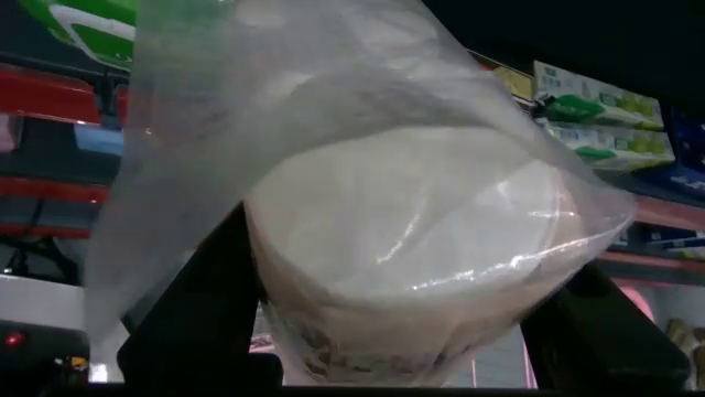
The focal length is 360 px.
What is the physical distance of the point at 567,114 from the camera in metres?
0.421

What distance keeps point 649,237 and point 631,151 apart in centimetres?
89.0

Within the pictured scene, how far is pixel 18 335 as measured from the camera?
0.741 m

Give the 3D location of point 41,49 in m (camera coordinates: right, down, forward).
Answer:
(-0.223, -0.109, 0.268)

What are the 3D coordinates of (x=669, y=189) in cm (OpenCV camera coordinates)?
(44.8, -1.3, 50.3)

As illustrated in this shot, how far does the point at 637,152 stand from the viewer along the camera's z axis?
1.400 ft

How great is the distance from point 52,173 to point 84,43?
493mm

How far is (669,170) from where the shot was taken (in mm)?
465

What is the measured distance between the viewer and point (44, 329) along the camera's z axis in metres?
0.755

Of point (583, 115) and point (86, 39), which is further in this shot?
point (583, 115)

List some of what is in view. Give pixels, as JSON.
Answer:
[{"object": "held pack", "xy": [409, 221]}]

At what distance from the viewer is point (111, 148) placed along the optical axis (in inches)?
24.73

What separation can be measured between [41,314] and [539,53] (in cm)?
102.0

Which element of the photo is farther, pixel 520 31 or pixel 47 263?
pixel 47 263

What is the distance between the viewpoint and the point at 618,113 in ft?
1.414

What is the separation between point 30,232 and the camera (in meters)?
0.893

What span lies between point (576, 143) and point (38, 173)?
0.780 m

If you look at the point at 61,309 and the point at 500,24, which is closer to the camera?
the point at 500,24
